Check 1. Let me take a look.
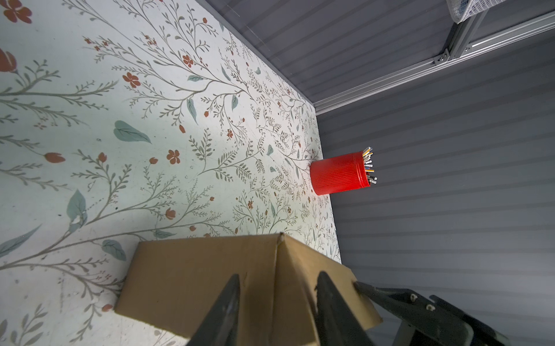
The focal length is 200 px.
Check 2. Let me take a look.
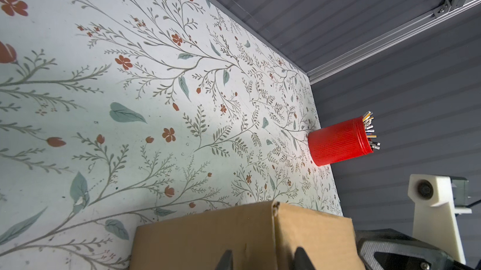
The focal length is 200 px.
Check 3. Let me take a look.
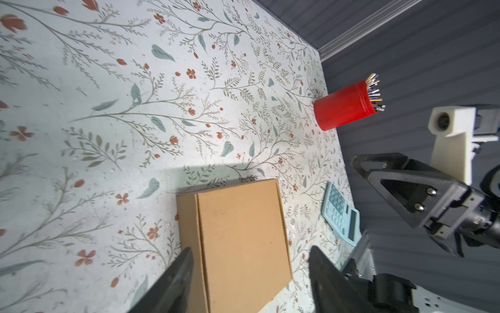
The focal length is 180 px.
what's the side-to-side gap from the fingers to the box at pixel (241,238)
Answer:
Roughly 9 millimetres left for the box at pixel (241,238).
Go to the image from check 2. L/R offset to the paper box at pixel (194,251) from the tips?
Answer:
41 millimetres left.
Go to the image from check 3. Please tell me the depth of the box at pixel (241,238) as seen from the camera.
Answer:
Roughly 224 millimetres from the viewpoint.
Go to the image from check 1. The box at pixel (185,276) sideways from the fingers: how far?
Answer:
Roughly 60 millimetres left for the box at pixel (185,276).
